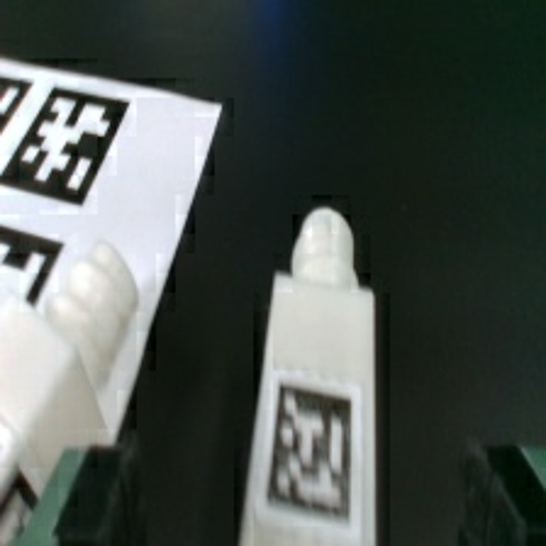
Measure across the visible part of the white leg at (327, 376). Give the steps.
Physical size: about 3.1 cm
Endpoints: (262, 376), (374, 376)
Apparent size = 374 - 262 = 112 px
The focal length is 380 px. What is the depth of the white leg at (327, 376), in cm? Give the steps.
Depth = focal length * physical size / apparent size = 380 * 3.1 / 112 = 10.5 cm
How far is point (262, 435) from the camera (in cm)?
10.0
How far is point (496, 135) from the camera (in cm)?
19.7
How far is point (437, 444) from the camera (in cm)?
13.0
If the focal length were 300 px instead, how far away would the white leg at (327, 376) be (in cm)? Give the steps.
Depth = focal length * physical size / apparent size = 300 * 3.1 / 112 = 8.3 cm
